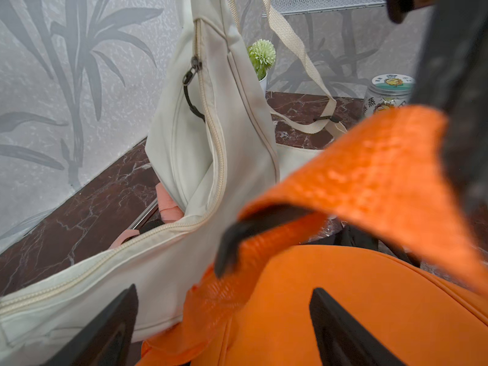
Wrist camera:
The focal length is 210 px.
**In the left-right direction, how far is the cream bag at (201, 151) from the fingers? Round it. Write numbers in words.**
left two centimetres

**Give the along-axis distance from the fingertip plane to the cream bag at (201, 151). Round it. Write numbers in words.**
twelve centimetres

